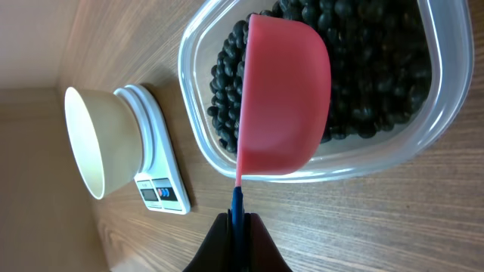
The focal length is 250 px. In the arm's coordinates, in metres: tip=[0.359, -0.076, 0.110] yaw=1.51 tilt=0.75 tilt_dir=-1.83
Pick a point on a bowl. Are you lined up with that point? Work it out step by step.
Bowl: pixel (349, 158)
Where the gripper would land, going straight down: (307, 179)
Gap right in the image ≈ 0.021 m
Gap up in the image ≈ 0.018 m
Image right, in the arm's axes = (cos(yaw), sin(yaw)) = (cos(1.51), sin(1.51)) = (0.061, 0.998)
Image up, in the arm's axes = (-sin(yaw), cos(yaw)) = (-0.998, 0.061)
Move = gap right · image right + gap up · image up = 0.021 · (0.061, 0.998) + 0.018 · (-0.998, 0.061) = (-0.017, 0.022) m
Target = tip + move = (0.359, -0.076) + (-0.017, 0.022) = (0.342, -0.054) m
Length of the move = √((-0.017)² + 0.022²) = 0.028 m
Lined up (within 0.02 m)? 0.028 ≥ 0.02, so no
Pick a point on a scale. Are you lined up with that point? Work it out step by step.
Scale: pixel (160, 186)
Where the gripper would land, going straight down: (307, 179)
Gap right in the image ≈ -0.276 m
Gap up in the image ≈ -0.129 m
Image right, in the arm's axes = (cos(yaw), sin(yaw)) = (cos(1.51), sin(1.51)) = (0.061, 0.998)
Image up, in the arm's axes = (-sin(yaw), cos(yaw)) = (-0.998, 0.061)
Move = gap right · image right + gap up · image up = -0.276 · (0.061, 0.998) + (-0.129) · (-0.998, 0.061) = (0.112, -0.283) m
Target = tip + move = (0.359, -0.076) + (0.112, -0.283) = (0.471, -0.359) m
Length of the move = √(0.112² + (-0.283)²) = 0.304 m
Lined up (within 0.02 m)? 0.304 ≥ 0.02, so no
